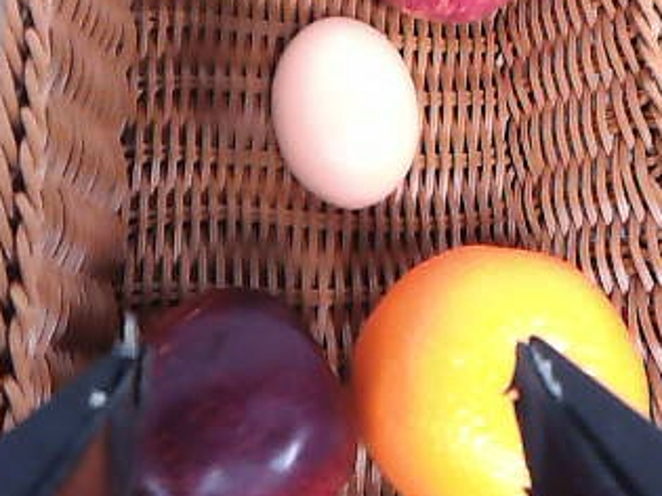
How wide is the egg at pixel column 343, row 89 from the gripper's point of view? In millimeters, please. That'd be about 44 millimeters.
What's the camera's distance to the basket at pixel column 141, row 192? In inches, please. Its depth is about 11.3 inches.
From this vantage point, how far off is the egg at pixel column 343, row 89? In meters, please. Roughly 0.277 meters.
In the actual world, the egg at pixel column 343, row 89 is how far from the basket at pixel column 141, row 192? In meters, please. I'd say 0.069 meters.
